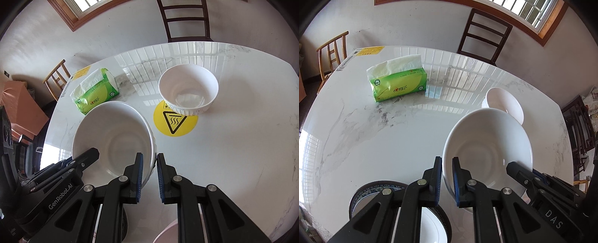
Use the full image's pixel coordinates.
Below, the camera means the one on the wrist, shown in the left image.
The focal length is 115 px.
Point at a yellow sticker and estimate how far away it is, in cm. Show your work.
Pixel: (175, 121)
Endpoints: (153, 112), (192, 130)
Size in the image = sqrt((192 - 153)**2 + (130 - 112)**2) = 43 px
Real size ~ 9.3 cm
Distance = focal length * real size / size in the image = 115 * 9.3 / 43 = 24.9 cm
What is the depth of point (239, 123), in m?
0.19
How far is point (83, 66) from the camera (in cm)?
103.6
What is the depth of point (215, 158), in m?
0.19
